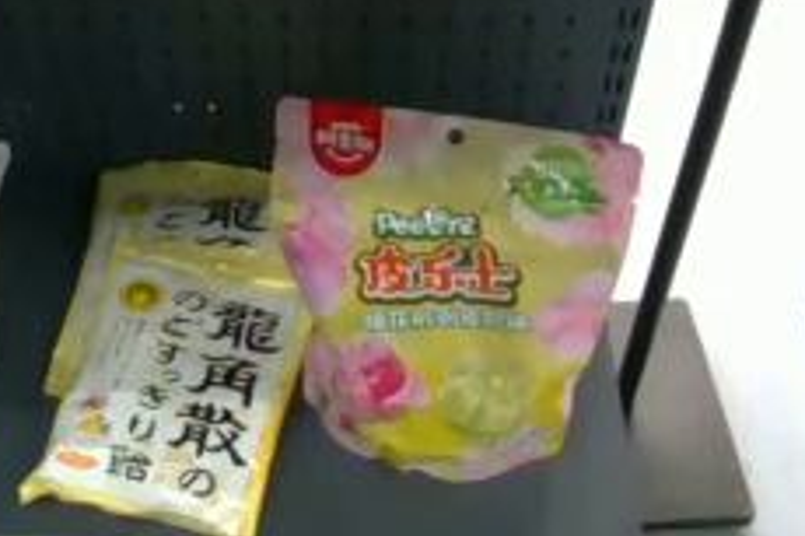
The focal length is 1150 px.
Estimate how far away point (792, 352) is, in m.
1.29
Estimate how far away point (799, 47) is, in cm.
155.4
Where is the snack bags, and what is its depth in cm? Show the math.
Pixel: (197, 366)
Edges: (84, 362), (283, 415)
Size in the image = sqrt((283 - 84)^2 + (415 - 362)^2) = 206 px
Actual size ≈ 12.0 cm
Distance = focal length * actual size / size in the image = 1150 * 12.0 / 206 = 67.0 cm
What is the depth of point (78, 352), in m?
0.69
